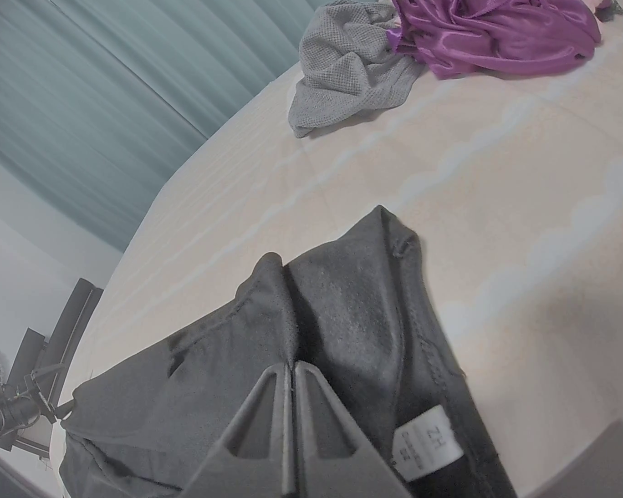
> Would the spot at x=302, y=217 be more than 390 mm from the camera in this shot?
No
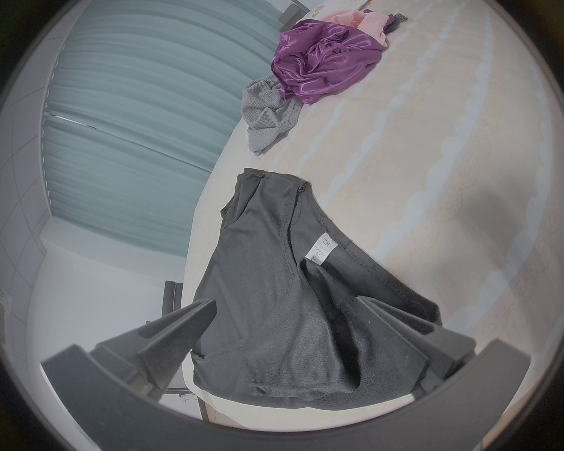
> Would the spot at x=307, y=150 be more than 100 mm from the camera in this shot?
Yes
